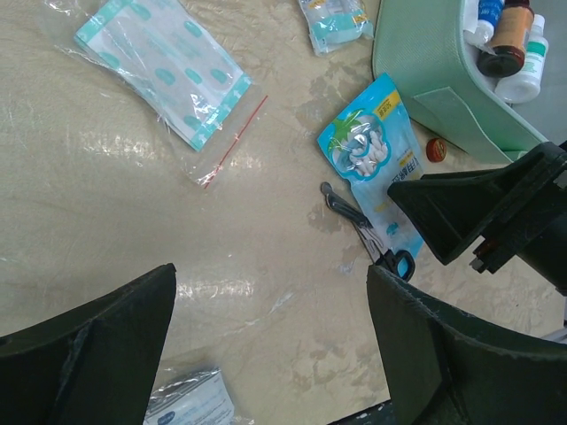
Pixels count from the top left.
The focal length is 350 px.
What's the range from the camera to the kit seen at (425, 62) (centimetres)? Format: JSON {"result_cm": 27.2}
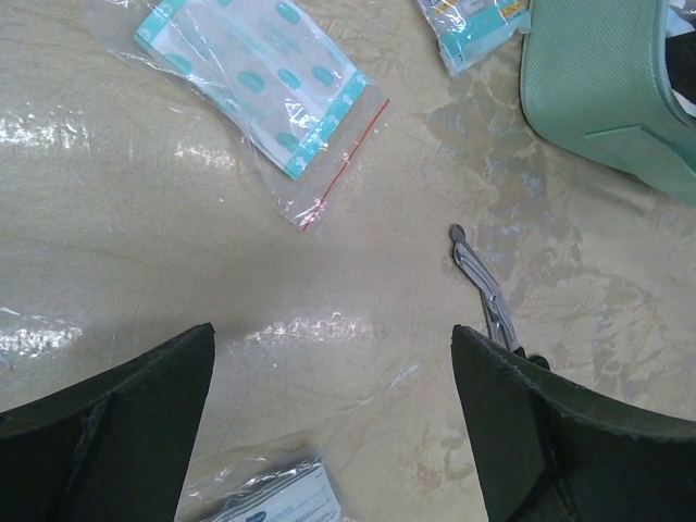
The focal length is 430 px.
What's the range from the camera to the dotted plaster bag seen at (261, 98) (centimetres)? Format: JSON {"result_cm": 19.2}
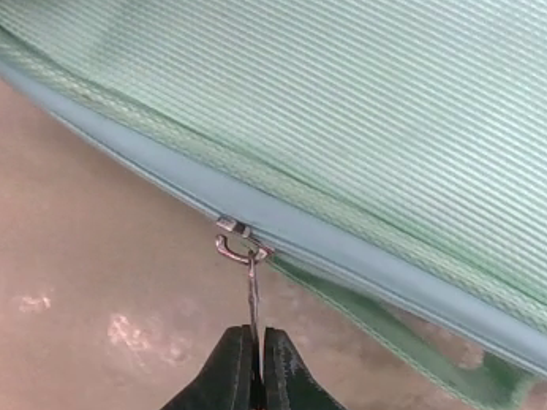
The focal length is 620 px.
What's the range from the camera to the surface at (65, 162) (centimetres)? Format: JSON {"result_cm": 22.1}
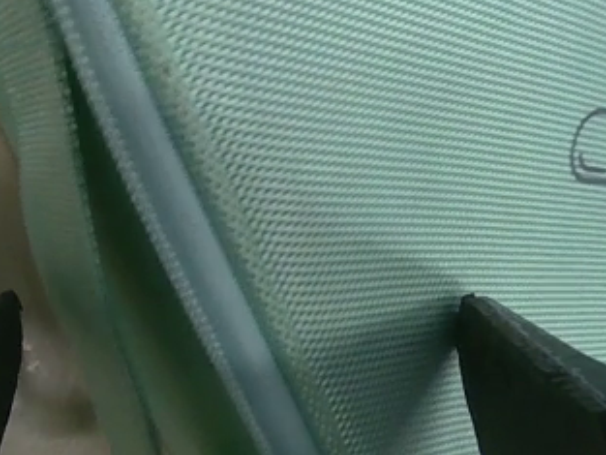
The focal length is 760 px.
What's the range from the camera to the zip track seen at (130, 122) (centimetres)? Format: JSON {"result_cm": 10.8}
